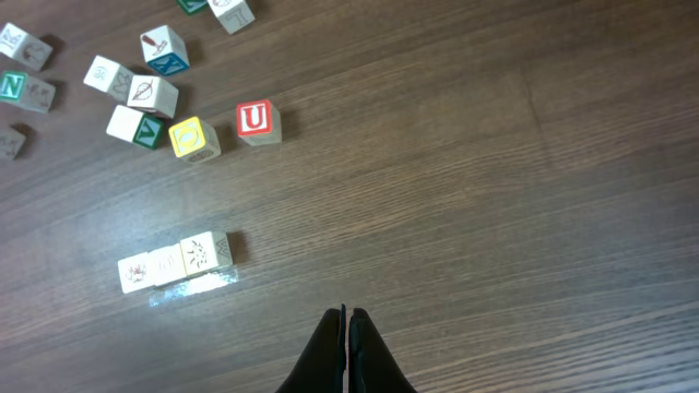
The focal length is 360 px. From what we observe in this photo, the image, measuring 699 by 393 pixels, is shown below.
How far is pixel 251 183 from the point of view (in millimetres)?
329

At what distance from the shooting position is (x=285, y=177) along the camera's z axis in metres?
0.326

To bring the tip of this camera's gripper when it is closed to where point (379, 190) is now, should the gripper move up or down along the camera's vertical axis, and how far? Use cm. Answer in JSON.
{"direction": "up", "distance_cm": 3.9}

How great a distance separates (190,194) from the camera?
33.7 cm

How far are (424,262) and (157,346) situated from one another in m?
0.251

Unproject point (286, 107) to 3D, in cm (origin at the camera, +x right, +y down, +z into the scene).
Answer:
(-5.6, -8.4, 33.6)

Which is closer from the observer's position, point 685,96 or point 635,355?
point 635,355

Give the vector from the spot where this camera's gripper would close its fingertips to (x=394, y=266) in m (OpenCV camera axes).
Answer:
(0.042, 0.025, 0.205)

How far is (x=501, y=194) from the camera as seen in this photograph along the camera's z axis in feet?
0.971

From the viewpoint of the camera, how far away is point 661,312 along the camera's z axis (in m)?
0.267

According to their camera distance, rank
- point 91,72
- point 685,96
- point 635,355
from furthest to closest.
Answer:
point 91,72 > point 685,96 > point 635,355

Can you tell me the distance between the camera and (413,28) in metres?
0.329

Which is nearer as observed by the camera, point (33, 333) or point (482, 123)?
point (482, 123)

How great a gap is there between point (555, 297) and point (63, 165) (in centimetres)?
47.9

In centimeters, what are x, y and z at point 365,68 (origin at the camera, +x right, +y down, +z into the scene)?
(1.8, -11.9, 33.0)

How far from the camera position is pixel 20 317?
1.128 ft

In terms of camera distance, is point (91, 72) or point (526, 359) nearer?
point (526, 359)

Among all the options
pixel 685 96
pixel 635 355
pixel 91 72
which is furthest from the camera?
pixel 91 72

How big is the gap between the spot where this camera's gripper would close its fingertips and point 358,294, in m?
0.212

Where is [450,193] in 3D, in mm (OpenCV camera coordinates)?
(89, -2, 302)

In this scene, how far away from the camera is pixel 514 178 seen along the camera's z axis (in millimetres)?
296

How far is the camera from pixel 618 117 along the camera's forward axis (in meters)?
0.292

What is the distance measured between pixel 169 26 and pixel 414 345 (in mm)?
393

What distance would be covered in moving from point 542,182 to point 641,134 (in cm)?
8.8

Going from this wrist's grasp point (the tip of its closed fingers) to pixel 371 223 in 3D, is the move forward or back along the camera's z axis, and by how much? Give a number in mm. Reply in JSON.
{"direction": "forward", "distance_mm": 213}

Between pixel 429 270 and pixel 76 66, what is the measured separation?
0.422m

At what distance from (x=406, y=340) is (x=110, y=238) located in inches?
11.58
